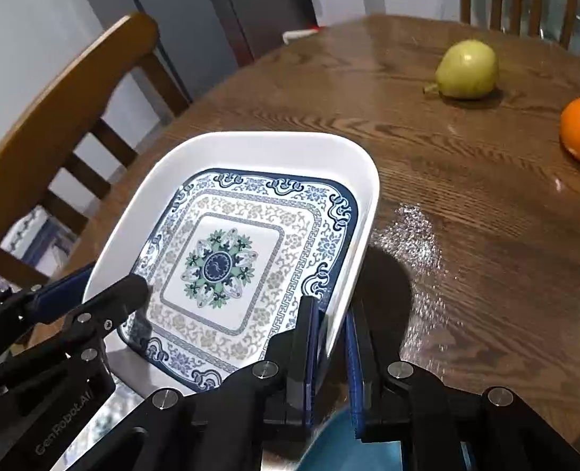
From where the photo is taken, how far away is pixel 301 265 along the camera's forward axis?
146 mm

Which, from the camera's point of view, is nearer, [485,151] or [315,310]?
[315,310]

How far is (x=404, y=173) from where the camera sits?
0.246m

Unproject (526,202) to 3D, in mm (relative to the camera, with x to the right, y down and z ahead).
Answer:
(177, -24, 200)

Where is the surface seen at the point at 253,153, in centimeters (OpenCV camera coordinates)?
(-2.2, -4.7, 18.4)

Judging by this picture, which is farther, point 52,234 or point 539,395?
point 52,234

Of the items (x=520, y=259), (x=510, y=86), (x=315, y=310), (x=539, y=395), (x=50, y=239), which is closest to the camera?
(x=315, y=310)

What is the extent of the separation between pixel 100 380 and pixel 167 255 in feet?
0.309

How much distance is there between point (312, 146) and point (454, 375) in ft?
0.506

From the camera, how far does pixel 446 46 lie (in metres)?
0.323

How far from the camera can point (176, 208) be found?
0.196 metres

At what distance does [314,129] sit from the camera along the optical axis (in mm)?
301

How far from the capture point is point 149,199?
0.194m

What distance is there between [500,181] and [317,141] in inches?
6.37

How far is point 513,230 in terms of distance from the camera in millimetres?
194

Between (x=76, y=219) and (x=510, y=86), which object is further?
(x=76, y=219)

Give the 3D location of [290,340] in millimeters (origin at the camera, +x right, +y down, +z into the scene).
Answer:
(0, 33, 99)

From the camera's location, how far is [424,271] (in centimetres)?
20.2

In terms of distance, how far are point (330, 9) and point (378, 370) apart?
53.83 inches

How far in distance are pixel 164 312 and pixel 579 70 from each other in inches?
19.53

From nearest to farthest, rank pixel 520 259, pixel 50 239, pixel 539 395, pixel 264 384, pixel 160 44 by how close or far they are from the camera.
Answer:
pixel 264 384 < pixel 539 395 < pixel 520 259 < pixel 160 44 < pixel 50 239

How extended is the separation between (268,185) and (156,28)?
407mm

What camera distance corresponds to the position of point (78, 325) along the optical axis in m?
0.115
